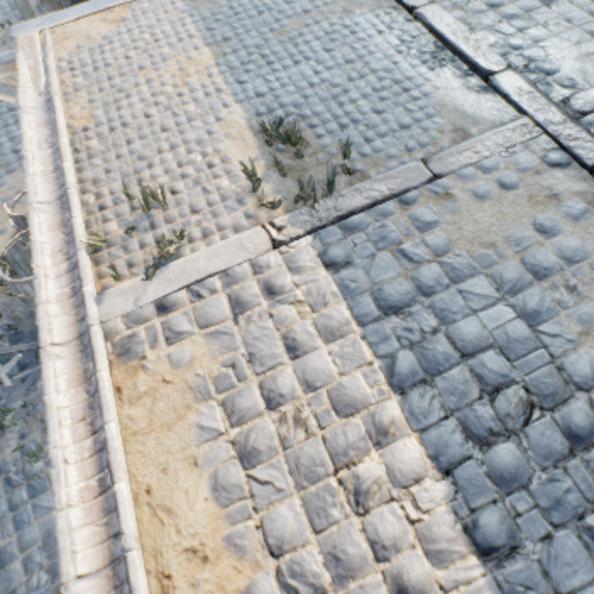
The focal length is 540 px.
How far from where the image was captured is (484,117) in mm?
4574

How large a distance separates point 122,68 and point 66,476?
4.34 metres

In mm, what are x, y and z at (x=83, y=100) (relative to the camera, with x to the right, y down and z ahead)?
(-2265, -2126, 5666)

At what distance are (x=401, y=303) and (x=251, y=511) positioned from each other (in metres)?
1.58

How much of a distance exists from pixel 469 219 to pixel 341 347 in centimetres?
141

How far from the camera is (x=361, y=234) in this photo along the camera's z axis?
4125 millimetres

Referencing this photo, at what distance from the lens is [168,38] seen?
19.9ft

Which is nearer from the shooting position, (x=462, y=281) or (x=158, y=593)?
(x=158, y=593)

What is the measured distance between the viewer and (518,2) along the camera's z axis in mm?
5316

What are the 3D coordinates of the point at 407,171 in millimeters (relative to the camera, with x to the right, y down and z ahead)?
(926, -1062, 4354)

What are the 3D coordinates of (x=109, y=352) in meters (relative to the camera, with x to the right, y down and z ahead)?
(-1.30, 0.35, 3.99)

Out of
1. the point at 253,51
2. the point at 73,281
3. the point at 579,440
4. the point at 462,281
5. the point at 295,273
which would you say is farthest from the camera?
the point at 253,51

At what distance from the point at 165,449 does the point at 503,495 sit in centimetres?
199

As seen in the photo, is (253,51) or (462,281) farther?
(253,51)

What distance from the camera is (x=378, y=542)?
3.11 m

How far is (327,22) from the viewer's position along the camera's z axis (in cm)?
572

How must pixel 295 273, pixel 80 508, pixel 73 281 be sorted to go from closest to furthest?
pixel 80 508
pixel 295 273
pixel 73 281

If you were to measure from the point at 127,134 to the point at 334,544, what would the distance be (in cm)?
405

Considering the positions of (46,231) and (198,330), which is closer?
(198,330)

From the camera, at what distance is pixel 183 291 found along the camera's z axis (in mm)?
4142

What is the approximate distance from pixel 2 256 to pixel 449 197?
6.32 m

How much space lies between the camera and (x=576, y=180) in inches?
159

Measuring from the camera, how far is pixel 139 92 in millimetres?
5586
